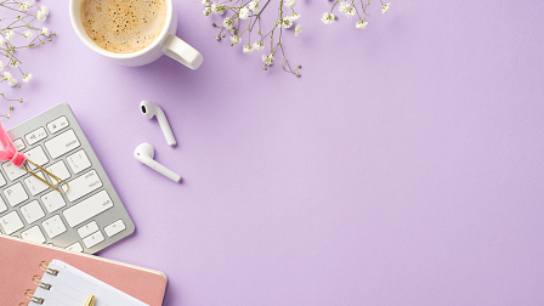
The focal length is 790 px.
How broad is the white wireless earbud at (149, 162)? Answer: Looks like 0.014 m.
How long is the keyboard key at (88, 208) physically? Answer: Somewhere around 0.038 m.
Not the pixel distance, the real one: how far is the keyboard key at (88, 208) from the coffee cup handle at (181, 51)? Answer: ~0.142 m
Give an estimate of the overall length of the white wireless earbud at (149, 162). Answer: 0.041 m.
